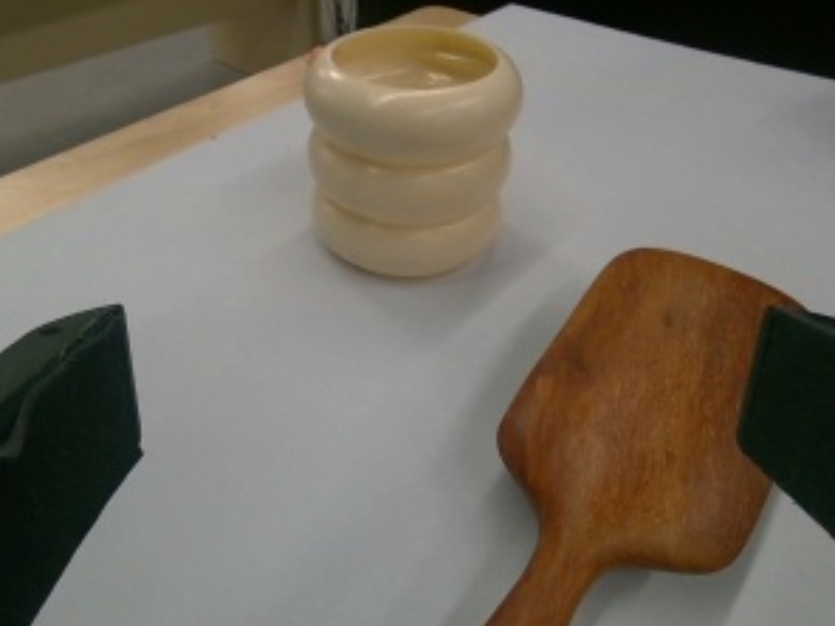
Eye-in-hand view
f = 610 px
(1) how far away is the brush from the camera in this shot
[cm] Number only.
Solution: 20.7
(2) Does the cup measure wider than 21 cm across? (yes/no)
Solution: No
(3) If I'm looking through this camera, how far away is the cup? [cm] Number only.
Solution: 26.5
